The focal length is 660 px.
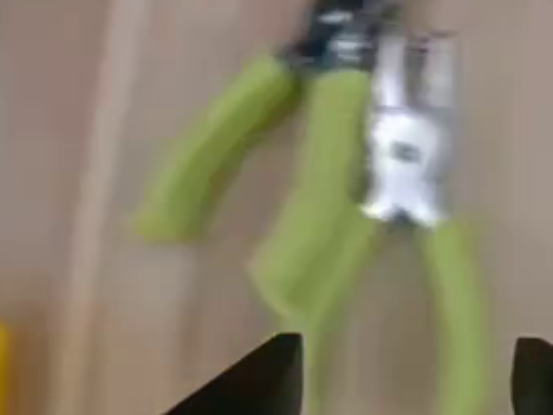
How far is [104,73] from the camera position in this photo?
238 millimetres

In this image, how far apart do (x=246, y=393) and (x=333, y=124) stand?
0.132 meters

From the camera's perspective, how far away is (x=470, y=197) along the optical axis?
20.9cm

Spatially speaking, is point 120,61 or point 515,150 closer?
point 515,150

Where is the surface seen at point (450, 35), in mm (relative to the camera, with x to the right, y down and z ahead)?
(59, -58, 219)

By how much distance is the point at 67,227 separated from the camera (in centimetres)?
23.0

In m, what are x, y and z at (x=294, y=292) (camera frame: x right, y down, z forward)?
(0.006, 0.026, 0.196)

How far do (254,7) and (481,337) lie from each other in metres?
0.135

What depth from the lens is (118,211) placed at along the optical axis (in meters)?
0.228

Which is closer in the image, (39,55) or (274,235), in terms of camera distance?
(274,235)

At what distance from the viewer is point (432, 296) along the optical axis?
0.673 ft

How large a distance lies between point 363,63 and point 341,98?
1.6 cm

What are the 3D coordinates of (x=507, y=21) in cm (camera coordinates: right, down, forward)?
(7.8, -6.3, 21.7)

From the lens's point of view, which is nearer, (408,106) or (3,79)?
(408,106)

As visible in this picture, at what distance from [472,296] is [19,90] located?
0.560ft

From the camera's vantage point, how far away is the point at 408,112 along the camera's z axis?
20.8cm

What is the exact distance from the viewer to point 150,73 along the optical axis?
235 millimetres

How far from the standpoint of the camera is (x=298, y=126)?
22.2 centimetres

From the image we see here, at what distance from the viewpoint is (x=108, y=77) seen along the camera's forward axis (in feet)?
0.778

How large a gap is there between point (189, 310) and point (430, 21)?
0.413 feet
